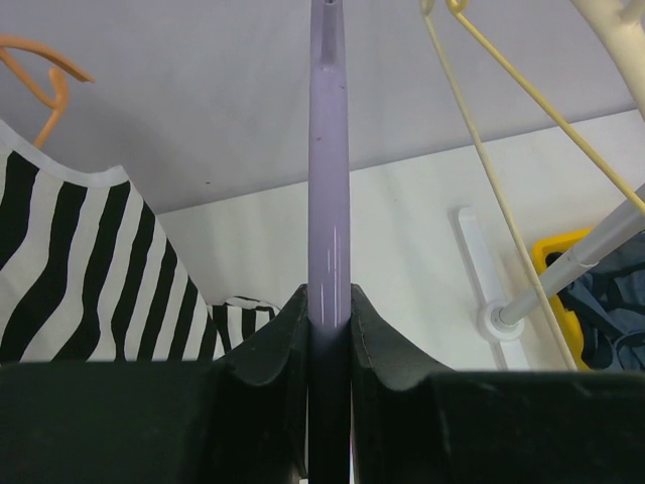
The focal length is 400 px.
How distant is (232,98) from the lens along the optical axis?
19.78 inches

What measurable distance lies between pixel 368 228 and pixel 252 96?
267 mm

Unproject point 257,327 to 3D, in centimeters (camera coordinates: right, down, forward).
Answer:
(-9.6, 11.6, 54.1)

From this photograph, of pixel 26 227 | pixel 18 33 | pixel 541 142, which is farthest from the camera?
pixel 541 142

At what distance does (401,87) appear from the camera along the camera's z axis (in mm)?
554

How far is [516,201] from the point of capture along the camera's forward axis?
0.649 metres

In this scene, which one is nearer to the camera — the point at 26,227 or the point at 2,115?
the point at 26,227

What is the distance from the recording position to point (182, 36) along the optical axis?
0.416m

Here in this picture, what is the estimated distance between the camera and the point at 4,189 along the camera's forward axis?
0.236 metres

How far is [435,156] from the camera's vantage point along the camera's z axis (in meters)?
0.693

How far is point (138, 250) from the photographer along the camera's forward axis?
34.6 cm

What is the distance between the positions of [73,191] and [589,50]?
2.228 ft

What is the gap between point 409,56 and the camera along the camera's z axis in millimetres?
510

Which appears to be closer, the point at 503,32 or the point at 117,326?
the point at 117,326

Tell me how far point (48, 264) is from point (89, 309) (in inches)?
1.80

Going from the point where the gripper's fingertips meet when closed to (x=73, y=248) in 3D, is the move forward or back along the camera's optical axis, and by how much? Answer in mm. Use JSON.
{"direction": "forward", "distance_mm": 131}

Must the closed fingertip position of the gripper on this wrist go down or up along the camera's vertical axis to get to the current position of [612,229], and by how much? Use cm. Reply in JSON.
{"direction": "up", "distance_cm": 2.9}

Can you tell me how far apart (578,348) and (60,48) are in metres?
0.682

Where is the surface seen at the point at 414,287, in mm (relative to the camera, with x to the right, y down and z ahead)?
(131, 68, 591)

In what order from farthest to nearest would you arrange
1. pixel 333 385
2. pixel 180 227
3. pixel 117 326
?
pixel 180 227 → pixel 117 326 → pixel 333 385

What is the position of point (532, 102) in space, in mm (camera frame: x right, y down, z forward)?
(340, -232, 646)

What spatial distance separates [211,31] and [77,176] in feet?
0.744

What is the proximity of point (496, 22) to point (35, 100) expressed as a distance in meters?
0.557

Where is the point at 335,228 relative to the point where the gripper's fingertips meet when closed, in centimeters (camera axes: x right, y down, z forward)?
(0.1, -2.3, -3.9)

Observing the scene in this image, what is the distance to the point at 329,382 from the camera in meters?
0.103

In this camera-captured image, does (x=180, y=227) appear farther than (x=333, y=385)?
Yes

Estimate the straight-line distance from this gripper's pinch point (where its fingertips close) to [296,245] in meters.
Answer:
0.484
